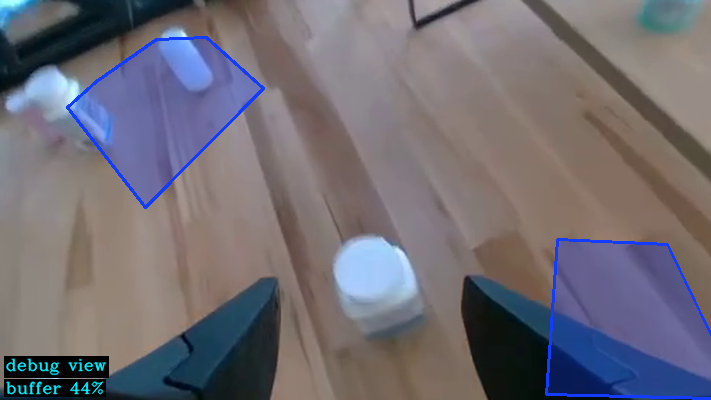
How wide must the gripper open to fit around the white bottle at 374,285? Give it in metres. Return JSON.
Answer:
{"value_m": 0.048}
